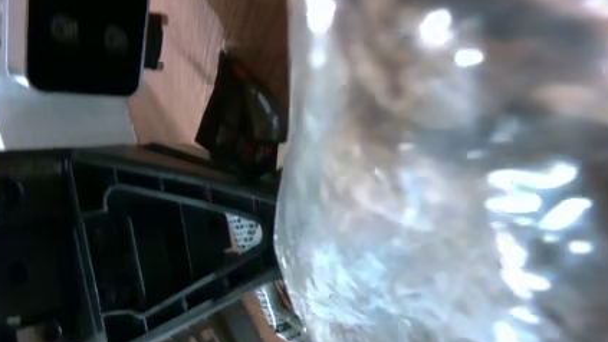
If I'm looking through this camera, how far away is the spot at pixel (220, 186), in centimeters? ~13.0 centimeters
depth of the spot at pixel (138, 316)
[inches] ~5.8 inches
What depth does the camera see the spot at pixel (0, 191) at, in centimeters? ~14.2 centimeters
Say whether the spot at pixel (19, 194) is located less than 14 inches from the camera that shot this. Yep
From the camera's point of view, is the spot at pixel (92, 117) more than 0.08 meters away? Yep
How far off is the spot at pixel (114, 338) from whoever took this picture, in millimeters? ~147 millimeters
